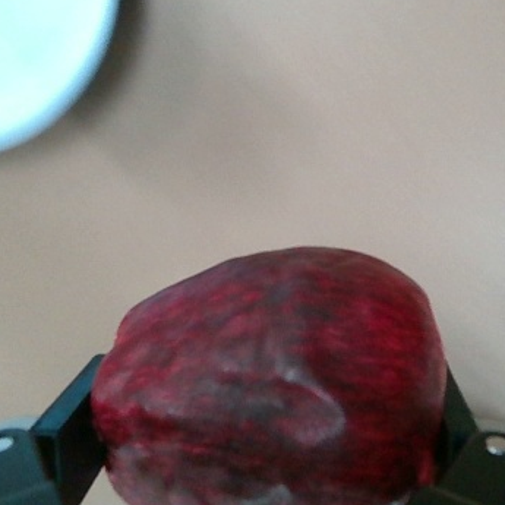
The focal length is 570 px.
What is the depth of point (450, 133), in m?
0.31
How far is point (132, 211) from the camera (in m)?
0.34
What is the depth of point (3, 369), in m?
0.36
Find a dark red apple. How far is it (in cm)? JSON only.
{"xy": [268, 390], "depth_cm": 10.8}
